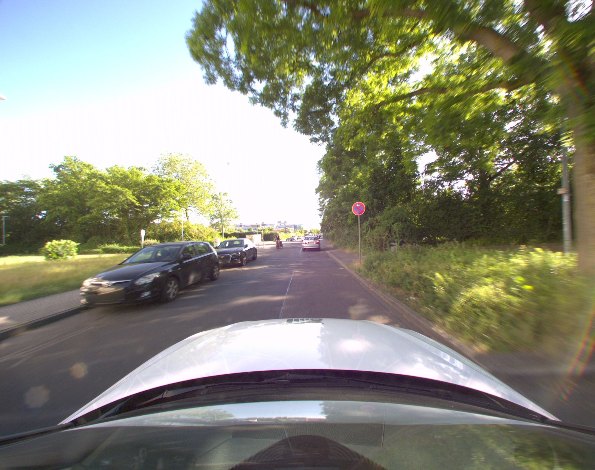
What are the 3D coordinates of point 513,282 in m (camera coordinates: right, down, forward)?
(3.84, 0.87, 4.03)

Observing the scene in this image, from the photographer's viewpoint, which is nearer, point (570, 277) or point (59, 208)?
point (570, 277)

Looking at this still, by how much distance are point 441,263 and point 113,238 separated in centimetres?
3988

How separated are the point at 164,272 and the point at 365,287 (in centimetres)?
530

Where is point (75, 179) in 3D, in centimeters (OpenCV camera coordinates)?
(-3033, -721, 2984)

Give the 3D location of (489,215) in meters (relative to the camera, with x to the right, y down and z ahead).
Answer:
(12.71, -1.24, 15.11)

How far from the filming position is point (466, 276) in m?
4.54

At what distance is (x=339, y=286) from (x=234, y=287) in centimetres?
313

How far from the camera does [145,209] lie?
2990 cm

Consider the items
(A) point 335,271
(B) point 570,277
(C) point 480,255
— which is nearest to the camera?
(B) point 570,277

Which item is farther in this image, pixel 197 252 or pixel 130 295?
pixel 197 252

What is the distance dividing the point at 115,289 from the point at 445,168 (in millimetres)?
10108

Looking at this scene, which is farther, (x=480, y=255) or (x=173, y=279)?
(x=480, y=255)

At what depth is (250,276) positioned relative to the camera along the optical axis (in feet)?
27.8

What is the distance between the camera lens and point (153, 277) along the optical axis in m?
5.14

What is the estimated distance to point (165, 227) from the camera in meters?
30.6

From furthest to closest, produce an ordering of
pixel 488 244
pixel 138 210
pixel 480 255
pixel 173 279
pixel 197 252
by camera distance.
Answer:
pixel 138 210
pixel 488 244
pixel 197 252
pixel 480 255
pixel 173 279

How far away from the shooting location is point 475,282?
4370 millimetres

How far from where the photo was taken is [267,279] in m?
7.70

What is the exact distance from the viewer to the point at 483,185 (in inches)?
684

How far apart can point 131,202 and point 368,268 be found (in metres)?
29.5

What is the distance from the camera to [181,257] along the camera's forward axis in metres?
6.13

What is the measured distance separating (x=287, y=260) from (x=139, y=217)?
25.0 meters
